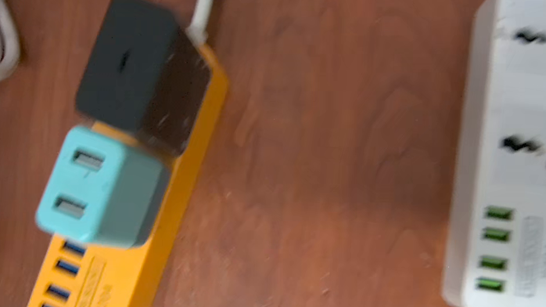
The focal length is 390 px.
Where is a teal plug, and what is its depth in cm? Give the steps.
Position in the image: (105, 191)
Opposite edges: (85, 243), (124, 144)
Span in the image = √((124 - 85)² + (243 - 144)²) = 106 px
Actual span ≈ 3.9 cm
Distance from the camera = focal length × actual span / span in the image = 390 × 3.9 / 106 = 14.3 cm
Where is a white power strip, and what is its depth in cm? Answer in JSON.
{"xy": [519, 193], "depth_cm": 18.4}
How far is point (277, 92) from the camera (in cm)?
22.4
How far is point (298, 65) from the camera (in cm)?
22.4
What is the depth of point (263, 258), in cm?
21.9
